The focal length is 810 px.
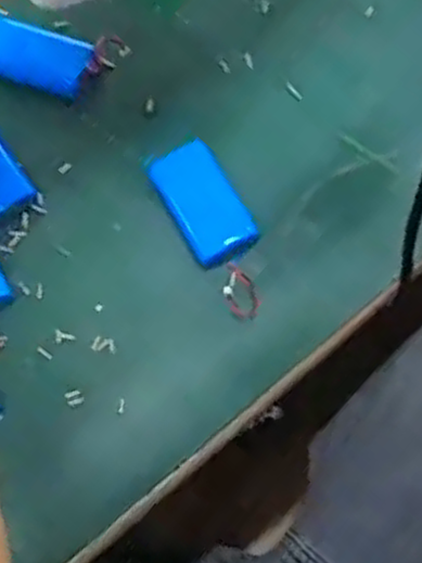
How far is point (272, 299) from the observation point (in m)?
0.45

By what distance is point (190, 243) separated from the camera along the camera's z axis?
0.45m

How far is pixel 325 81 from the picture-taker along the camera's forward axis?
0.49 metres

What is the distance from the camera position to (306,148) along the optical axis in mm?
482

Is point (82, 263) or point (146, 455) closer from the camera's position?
point (146, 455)

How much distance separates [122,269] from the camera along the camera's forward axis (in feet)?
1.51

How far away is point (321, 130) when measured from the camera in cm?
48.5

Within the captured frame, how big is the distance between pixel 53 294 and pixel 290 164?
15.8cm

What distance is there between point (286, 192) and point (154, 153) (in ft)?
0.27

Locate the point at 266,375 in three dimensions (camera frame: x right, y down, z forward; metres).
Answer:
(0.030, 0.051, 0.437)

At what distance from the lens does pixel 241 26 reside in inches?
19.92

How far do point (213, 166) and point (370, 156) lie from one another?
0.312 ft

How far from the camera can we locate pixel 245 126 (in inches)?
19.17

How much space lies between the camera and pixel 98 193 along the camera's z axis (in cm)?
47.5

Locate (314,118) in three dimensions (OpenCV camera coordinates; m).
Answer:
(0.063, -0.099, 0.488)

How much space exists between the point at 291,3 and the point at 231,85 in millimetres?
68

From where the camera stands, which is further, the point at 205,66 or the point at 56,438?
the point at 205,66

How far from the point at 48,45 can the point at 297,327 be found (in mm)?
225

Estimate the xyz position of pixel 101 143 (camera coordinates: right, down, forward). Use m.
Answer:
(-0.066, -0.083, 0.486)

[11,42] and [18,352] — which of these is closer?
[18,352]

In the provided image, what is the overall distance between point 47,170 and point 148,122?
0.07 metres
